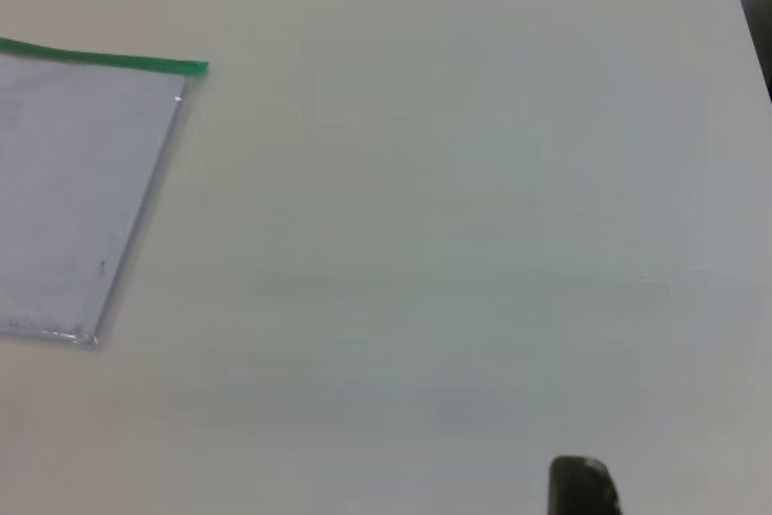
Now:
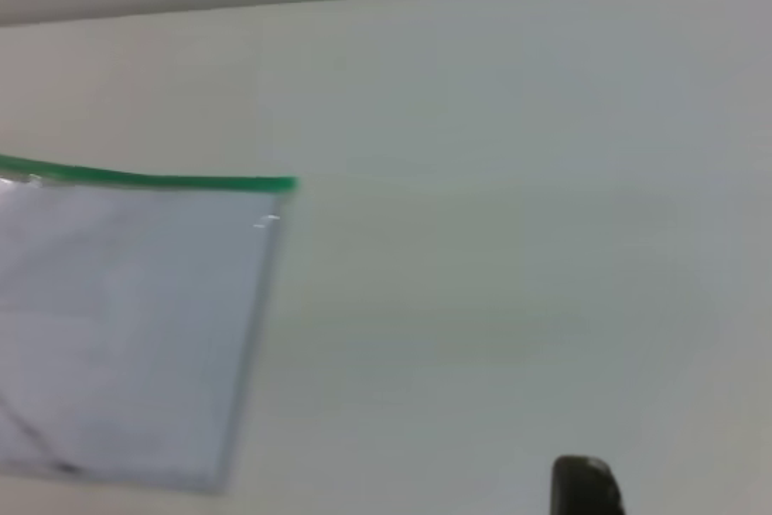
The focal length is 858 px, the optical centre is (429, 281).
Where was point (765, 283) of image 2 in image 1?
[662, 195]
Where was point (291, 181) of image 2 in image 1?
[203, 66]
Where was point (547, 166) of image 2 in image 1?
[465, 77]
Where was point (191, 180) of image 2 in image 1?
[101, 57]
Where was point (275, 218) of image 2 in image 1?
[180, 100]
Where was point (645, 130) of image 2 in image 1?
[560, 55]
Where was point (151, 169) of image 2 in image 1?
[59, 43]
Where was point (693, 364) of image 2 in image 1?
[590, 260]
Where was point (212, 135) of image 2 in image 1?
[127, 17]
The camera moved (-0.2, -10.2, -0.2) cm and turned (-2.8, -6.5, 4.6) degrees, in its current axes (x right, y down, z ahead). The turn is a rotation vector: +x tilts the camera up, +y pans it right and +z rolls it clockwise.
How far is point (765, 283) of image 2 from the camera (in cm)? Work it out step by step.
In image 1: (662, 195)
Lens distortion: small
Without the rotation = (662, 195) rotated by (2.8, 6.5, -4.6) degrees = (762, 125)
Parallax in y = 125 - 283 = -158 px
Pixels from centre = 125 - 281 = -156 px
Depth = (focal length × move down - pixels from centre × move ahead) / parallax = (858 × (-10.2) - (-156) × (-0.2)) / (-158) = (-8751.6 - 31.2) / (-158) = -8782.8 / (-158) = 55.6 cm
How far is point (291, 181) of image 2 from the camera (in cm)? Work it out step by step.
In image 1: (203, 66)
Lens distortion: small
Without the rotation = (203, 66) rotated by (2.8, 6.5, -4.6) degrees = (284, 42)
Parallax in y = 42 - 181 = -139 px
Pixels from centre = 42 - 281 = -239 px
Depth = (focal length × move down - pixels from centre × move ahead) / parallax = (858 × (-10.2) - (-239) × (-0.2)) / (-139) = (-8751.6 - 47.8) / (-139) = -8799.4 / (-139) = 63.3 cm
